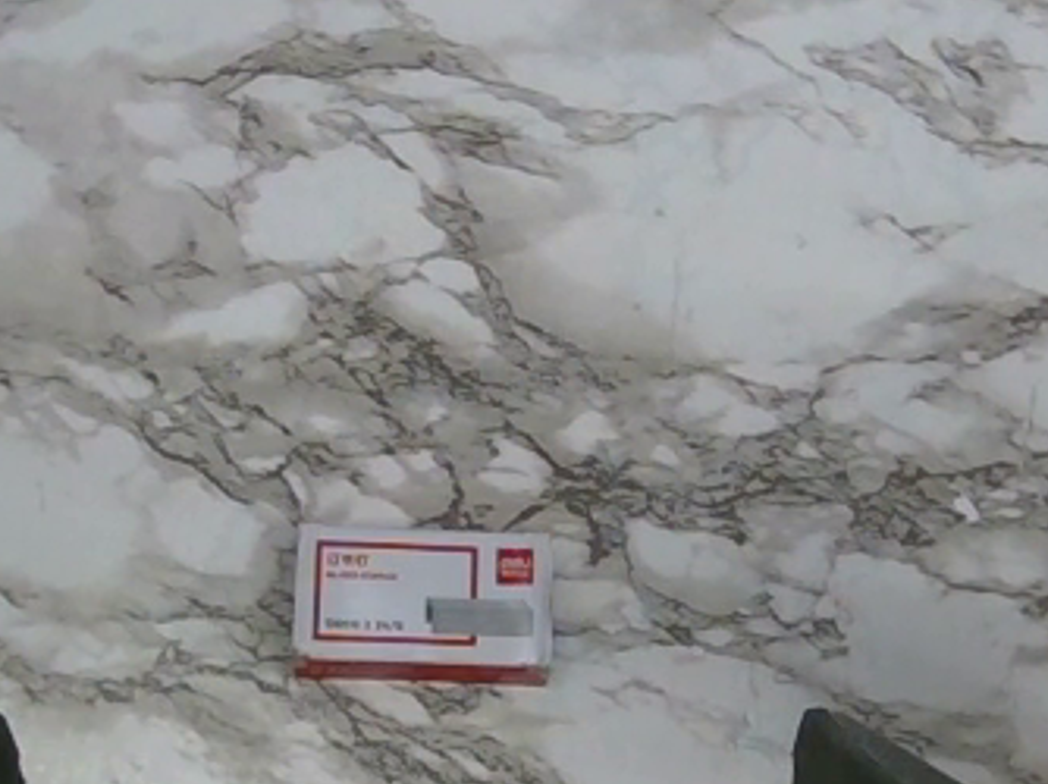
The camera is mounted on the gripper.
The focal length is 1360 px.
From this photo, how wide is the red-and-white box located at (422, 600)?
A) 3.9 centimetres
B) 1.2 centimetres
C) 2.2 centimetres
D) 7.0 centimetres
A

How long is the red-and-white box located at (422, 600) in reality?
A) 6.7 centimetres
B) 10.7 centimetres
A

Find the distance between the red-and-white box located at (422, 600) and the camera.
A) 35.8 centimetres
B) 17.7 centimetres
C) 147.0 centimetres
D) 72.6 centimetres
A

